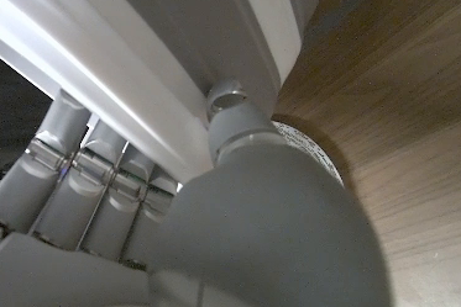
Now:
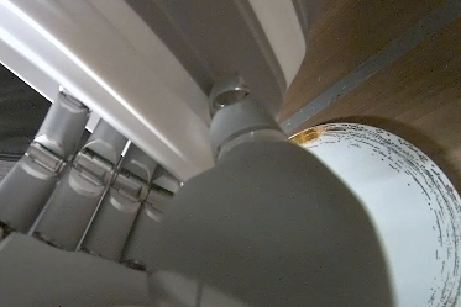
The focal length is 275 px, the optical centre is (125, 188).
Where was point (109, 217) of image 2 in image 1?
moved
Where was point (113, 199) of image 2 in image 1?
moved
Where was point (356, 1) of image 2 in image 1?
hidden
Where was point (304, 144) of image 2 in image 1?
hidden
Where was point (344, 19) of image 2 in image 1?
hidden
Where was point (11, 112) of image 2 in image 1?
out of view
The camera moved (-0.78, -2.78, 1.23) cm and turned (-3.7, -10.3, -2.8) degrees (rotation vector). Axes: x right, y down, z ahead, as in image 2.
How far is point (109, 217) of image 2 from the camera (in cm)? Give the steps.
Match in image 1: it moved, so can't triangulate
Estimated depth ≈ 11.7 cm
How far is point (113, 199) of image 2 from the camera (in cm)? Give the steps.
Match in image 1: it moved, so can't triangulate
Estimated depth ≈ 11.8 cm
